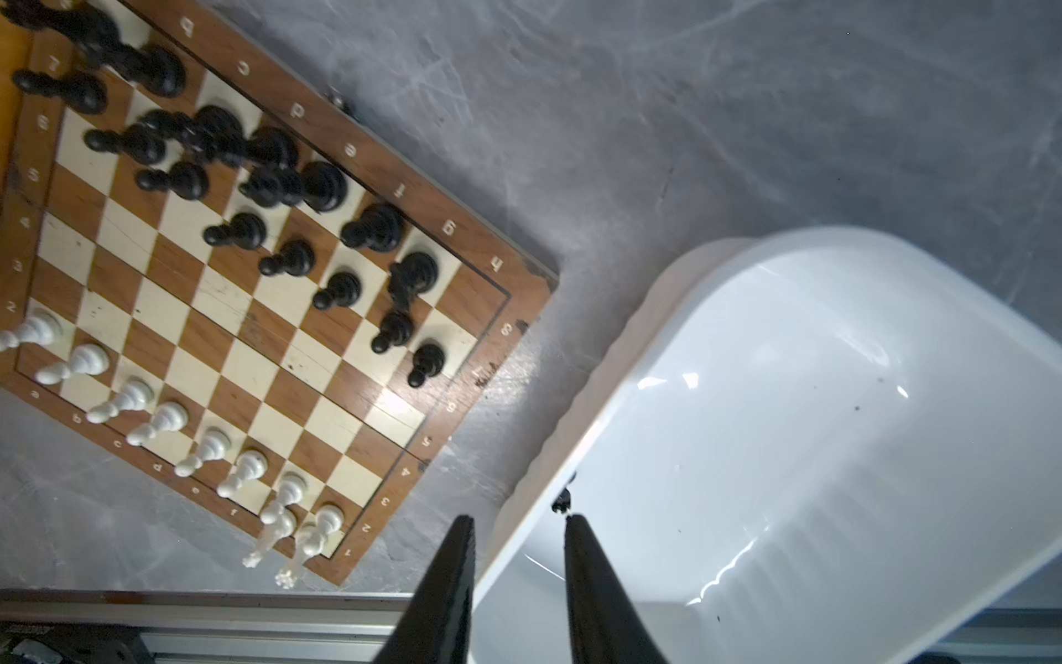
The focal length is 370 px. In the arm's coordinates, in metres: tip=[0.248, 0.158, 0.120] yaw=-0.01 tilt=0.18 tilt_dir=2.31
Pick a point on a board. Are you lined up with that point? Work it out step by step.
Board: at (270, 369)
Spot straight below the gripper: (540, 352)
Gap right in the picture ≈ -0.141 m
Gap up in the picture ≈ -0.009 m
Picture right, in the arm's axes = (cos(yaw), sin(yaw)) = (cos(-0.01), sin(-0.01)) = (1.000, -0.010)
Picture up, in the arm's axes = (-sin(yaw), cos(yaw)) = (0.010, 1.000)
Move = gap right × picture right + gap up × picture up = -0.141 × (1.000, -0.010) + (-0.009) × (0.010, 1.000) = (-0.141, -0.008) m
Goal = tip + move = (0.248, 0.158) + (-0.141, -0.008) = (0.107, 0.150) m
Distance to move = √((-0.141)² + (-0.008)²) = 0.141 m
Lined up (within 0.02 m)? 0.141 ≥ 0.02, so no
